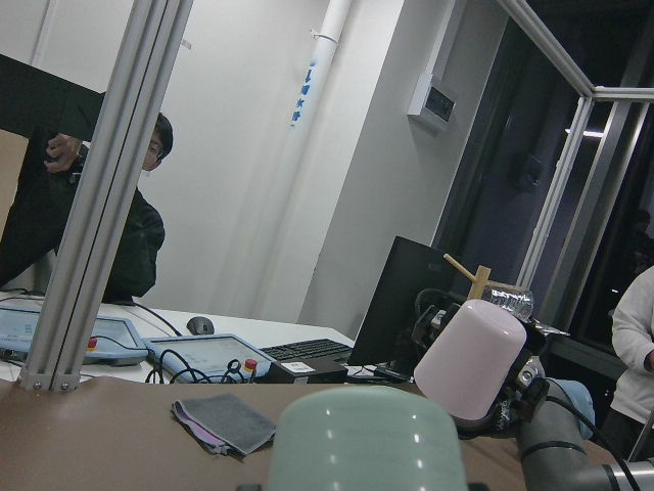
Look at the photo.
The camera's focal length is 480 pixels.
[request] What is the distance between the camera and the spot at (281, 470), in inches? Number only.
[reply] 5.9
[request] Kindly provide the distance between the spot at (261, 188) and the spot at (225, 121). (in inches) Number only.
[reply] 18.1
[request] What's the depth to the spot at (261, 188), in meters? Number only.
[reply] 2.996
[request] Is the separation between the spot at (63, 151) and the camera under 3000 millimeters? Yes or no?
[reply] Yes.
